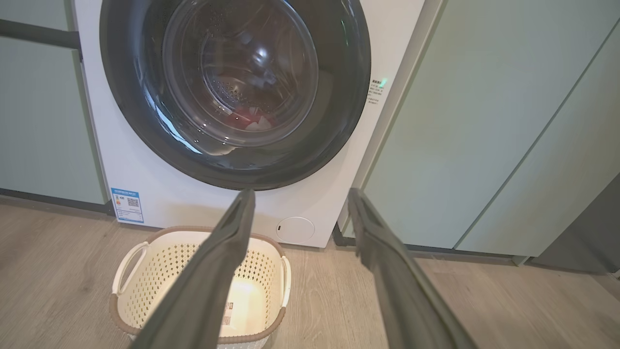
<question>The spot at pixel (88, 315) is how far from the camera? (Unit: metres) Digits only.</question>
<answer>0.473</answer>
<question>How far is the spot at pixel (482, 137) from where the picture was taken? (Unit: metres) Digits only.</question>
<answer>0.582</answer>
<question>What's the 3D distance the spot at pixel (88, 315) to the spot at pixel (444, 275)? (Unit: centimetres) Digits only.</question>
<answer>100.2</answer>
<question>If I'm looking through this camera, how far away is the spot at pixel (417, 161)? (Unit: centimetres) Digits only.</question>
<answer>60.4</answer>
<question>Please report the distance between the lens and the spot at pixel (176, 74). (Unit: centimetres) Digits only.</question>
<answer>47.3</answer>
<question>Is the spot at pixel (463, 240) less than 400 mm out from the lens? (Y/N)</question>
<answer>N</answer>
